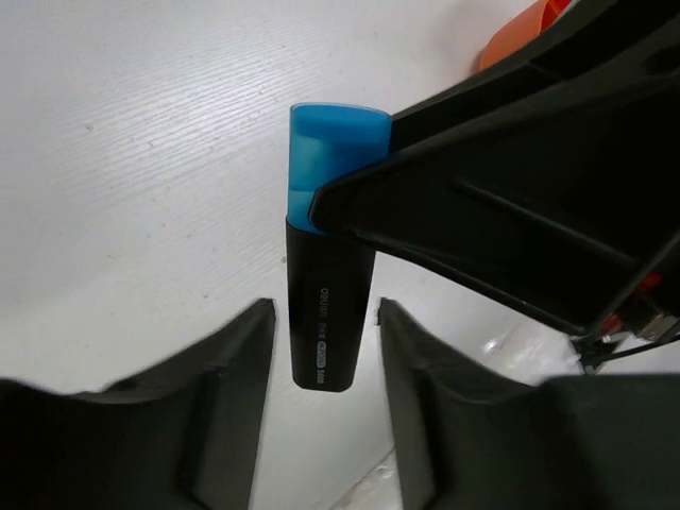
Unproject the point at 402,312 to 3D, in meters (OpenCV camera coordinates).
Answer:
(0.018, 0.016, 0.126)

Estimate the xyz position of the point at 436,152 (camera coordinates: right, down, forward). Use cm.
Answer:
(2.2, -2.6, 9.9)

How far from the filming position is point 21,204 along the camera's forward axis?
275 mm

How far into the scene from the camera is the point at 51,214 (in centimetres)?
28.2

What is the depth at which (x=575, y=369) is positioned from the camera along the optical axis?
501 mm

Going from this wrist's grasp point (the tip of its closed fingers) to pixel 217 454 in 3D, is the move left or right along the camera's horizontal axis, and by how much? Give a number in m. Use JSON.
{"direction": "left", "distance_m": 0.020}

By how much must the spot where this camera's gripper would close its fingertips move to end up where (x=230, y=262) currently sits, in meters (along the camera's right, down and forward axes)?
(-0.085, -0.015, 0.183)

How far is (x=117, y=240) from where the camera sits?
11.75 inches

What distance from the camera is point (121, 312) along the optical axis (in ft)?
0.975

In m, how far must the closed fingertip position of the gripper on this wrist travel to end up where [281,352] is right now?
0.211

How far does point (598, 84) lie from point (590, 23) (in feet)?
0.091

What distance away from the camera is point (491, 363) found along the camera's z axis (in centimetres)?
44.6

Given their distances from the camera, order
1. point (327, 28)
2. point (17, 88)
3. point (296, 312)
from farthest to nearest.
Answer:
point (327, 28) > point (17, 88) > point (296, 312)

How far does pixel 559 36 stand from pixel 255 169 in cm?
27.1

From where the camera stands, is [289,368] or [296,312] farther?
[289,368]

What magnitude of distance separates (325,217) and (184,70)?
28.1 centimetres

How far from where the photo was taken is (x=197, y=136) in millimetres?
326

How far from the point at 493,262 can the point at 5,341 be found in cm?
30.7

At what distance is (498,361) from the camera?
0.450m

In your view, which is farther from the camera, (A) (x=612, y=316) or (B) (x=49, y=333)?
(B) (x=49, y=333)

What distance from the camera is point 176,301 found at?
31.4cm

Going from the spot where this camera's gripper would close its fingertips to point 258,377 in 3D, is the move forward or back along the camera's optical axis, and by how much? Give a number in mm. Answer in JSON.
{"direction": "back", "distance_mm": 27}

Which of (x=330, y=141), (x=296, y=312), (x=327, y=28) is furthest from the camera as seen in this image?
(x=327, y=28)

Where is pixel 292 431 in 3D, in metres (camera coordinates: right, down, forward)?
(-0.042, 0.144, 0.348)

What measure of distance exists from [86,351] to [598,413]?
0.326 meters

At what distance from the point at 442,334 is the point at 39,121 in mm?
378

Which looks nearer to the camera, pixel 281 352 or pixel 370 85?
pixel 281 352
